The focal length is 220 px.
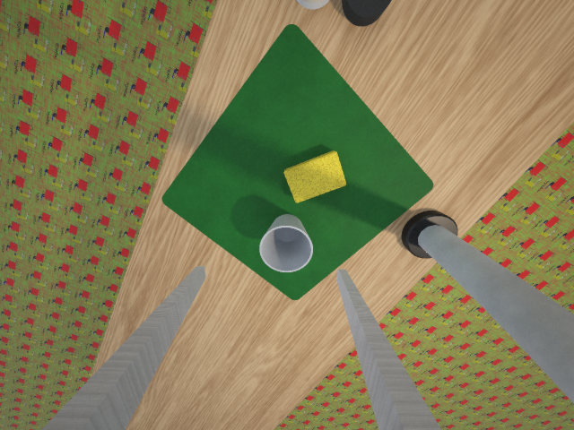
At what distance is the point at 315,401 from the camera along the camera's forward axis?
1.883 metres

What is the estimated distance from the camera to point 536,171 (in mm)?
1128

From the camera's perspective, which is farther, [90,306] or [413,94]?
[90,306]

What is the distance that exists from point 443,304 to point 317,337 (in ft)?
4.600

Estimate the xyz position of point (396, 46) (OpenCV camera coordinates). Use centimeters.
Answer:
(15.4, -23.7, 30.3)

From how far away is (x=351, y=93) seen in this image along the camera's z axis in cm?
32.5

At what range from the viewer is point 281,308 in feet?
1.580

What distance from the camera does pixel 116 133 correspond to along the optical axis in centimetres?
111.7

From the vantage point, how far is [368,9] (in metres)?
0.270

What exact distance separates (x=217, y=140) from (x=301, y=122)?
14.0 centimetres

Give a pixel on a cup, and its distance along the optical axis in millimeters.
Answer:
(286, 245), 406 millimeters

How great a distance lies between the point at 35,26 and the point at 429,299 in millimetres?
2551

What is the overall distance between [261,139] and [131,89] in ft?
3.605

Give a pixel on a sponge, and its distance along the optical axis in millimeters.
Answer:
(315,176), 343 millimeters

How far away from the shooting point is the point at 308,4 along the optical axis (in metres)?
0.282

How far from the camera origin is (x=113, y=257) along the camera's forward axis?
1.395m

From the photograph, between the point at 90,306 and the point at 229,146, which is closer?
the point at 229,146

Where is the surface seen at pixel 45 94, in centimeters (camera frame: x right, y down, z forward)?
(-118.5, -59.1, 105.9)

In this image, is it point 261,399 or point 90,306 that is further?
point 90,306
